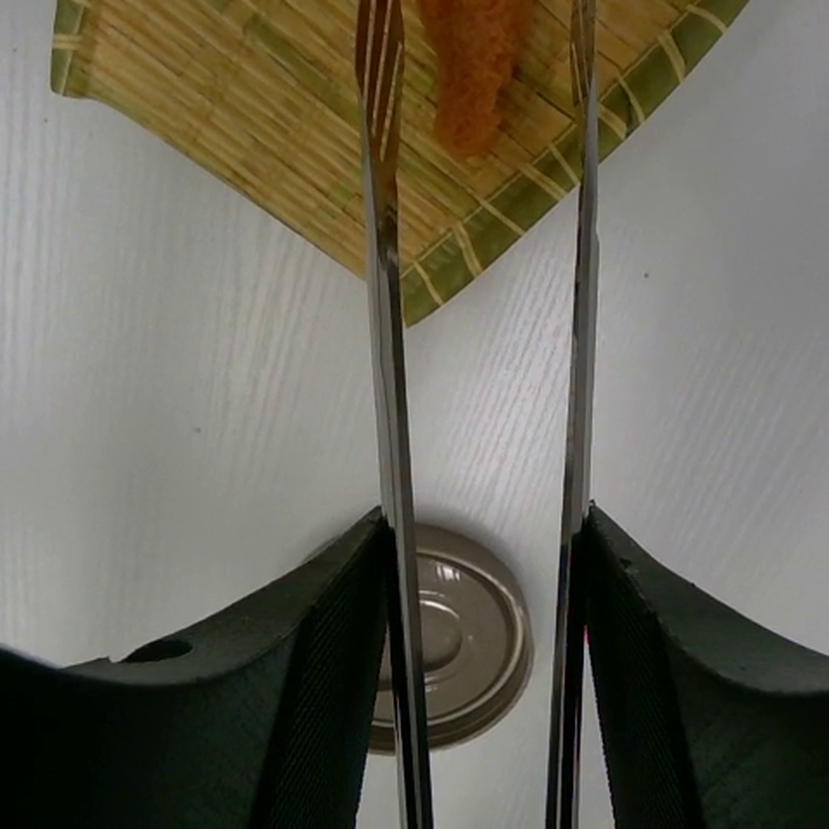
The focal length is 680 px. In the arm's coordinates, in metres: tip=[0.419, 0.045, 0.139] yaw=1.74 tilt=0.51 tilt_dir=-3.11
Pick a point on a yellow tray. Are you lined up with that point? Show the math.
Yellow tray: at (242, 104)
Spot straight below the gripper: (463, 359)
Error right in the picture ~ -0.067 m
Error up in the picture ~ 0.088 m
Picture right, in the arm's axes = (cos(yaw), sin(yaw)) = (cos(1.74), sin(1.74)) = (-0.168, 0.986)
Picture up, in the arm's axes = (-sin(yaw), cos(yaw)) = (-0.986, -0.168)
Move = error right * picture right + error up * picture up = -0.067 * (-0.168, 0.986) + 0.088 * (-0.986, -0.168) = (-0.076, -0.081) m
Goal = tip + move = (0.419, 0.045) + (-0.076, -0.081) = (0.343, -0.036) m
Distance to move = sqrt((-0.076)**2 + (-0.081)**2) = 0.111 m
Lined up (within 0.02 m)? 0.111 >= 0.02, so no
